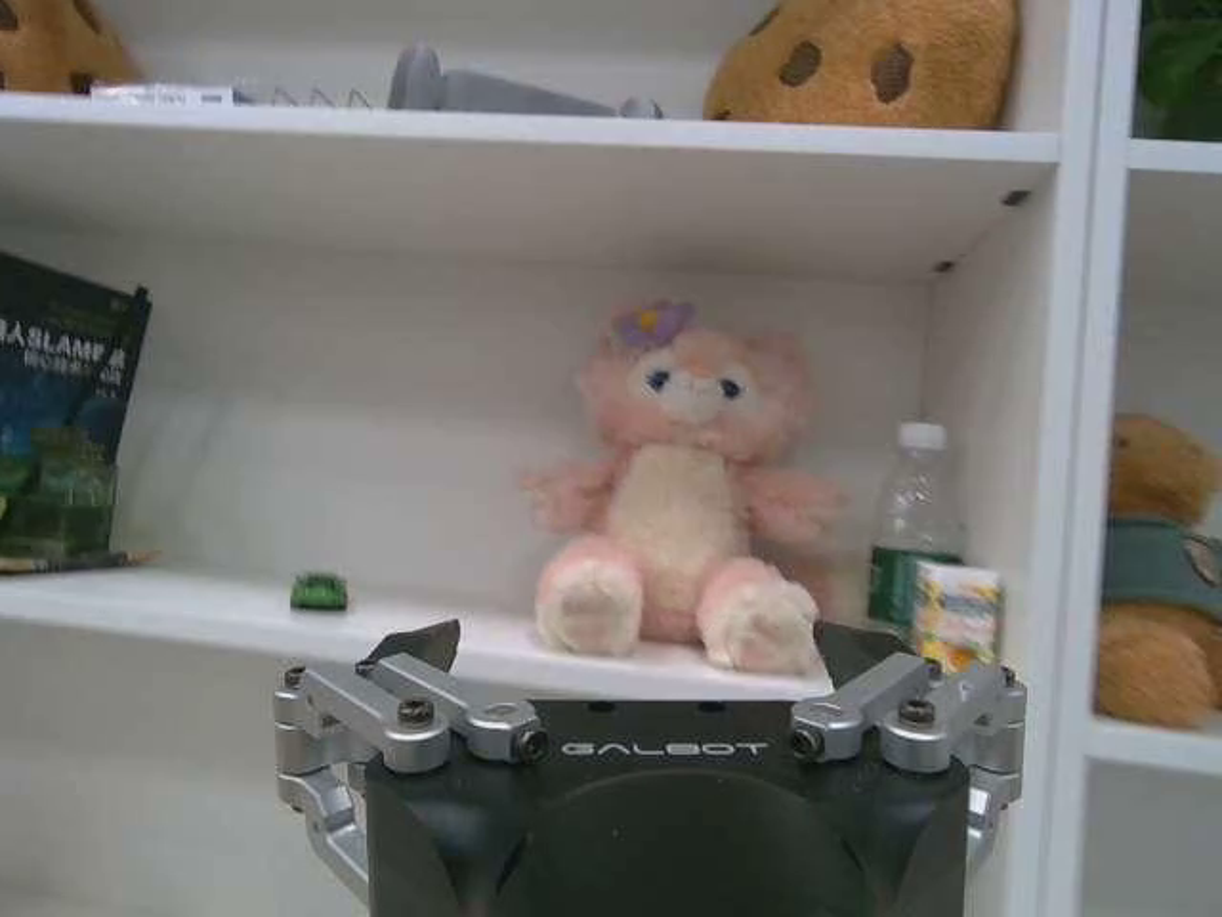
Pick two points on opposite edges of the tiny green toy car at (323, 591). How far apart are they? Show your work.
True size ≈ 3.7 cm
Edges: (293, 591), (346, 591)
Size in pixels = 346 - 293 = 53 px
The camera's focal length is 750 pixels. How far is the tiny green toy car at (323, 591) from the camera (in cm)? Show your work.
Distance = focal length · true size / size in pixels = 750 · 3.7 / 53 = 52.4 cm
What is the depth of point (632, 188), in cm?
53.3
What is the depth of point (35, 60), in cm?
64.4
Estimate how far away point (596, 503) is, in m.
0.576
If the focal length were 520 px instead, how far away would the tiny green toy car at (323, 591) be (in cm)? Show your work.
Distance = focal length · true size / size in pixels = 520 · 3.7 / 53 = 36.3 cm
